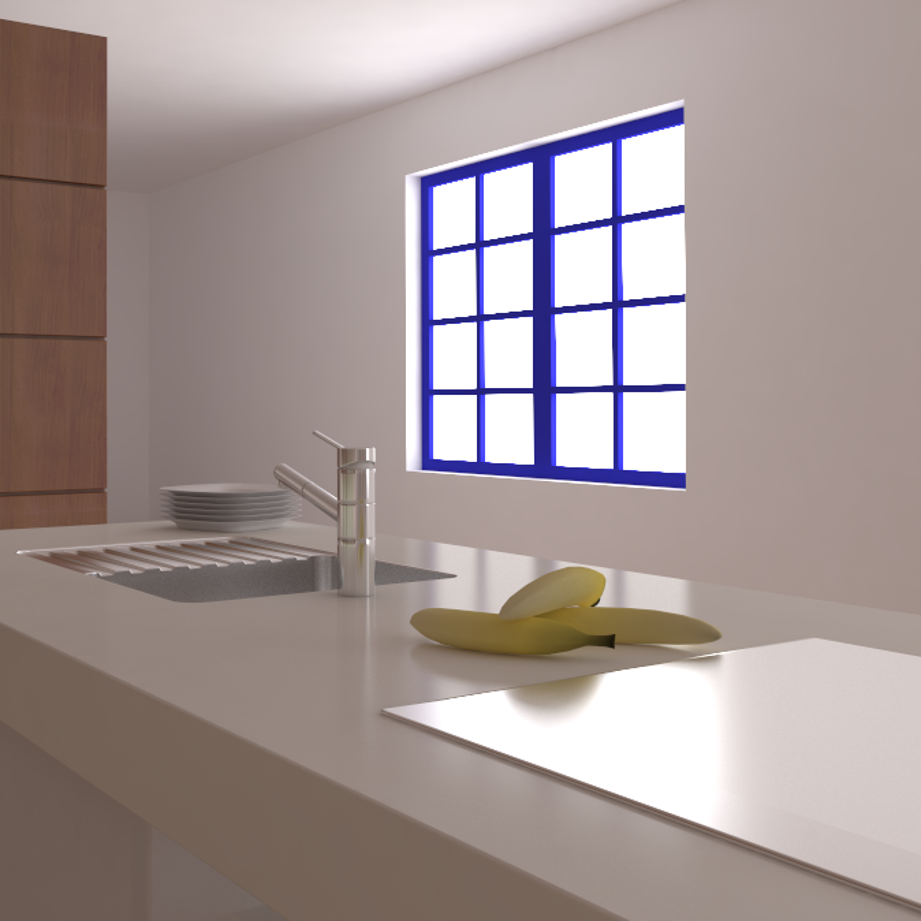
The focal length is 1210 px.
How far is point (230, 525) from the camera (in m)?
2.207
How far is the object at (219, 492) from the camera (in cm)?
221.7
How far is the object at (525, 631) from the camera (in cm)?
108.4
